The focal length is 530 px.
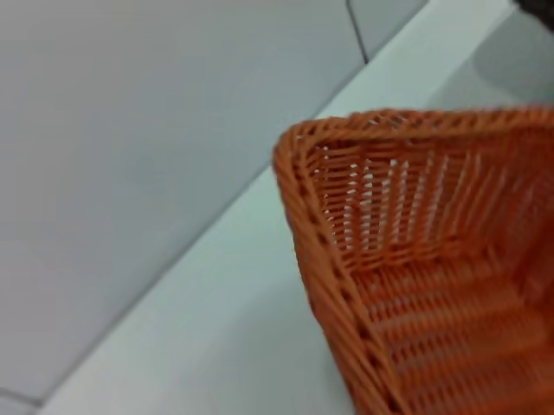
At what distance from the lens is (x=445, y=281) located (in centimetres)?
33.4

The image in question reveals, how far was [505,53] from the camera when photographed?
417 millimetres

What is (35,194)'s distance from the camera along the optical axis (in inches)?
13.35

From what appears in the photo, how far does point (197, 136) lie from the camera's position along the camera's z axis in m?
0.40

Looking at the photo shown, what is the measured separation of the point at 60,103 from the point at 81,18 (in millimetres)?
51

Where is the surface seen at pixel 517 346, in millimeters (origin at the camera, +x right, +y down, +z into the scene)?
(141, 78, 305)

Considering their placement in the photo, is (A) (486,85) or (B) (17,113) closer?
(B) (17,113)

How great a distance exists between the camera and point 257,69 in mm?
403

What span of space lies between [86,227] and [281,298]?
149 mm

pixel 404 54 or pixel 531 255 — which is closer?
pixel 531 255

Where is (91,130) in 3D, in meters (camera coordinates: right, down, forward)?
(-0.116, -0.051, 0.341)

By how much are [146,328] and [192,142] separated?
0.505 ft

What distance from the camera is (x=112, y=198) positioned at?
37.8 cm

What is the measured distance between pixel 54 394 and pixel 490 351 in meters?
0.33

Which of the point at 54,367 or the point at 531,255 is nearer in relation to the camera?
the point at 531,255

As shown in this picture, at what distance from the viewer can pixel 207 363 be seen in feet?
1.27

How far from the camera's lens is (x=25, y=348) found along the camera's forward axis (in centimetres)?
39.7

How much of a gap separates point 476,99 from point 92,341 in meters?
0.36

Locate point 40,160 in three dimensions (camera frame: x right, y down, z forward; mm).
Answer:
(-143, -31, 330)

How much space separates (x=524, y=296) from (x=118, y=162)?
0.903 feet

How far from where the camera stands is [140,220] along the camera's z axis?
40.5 cm
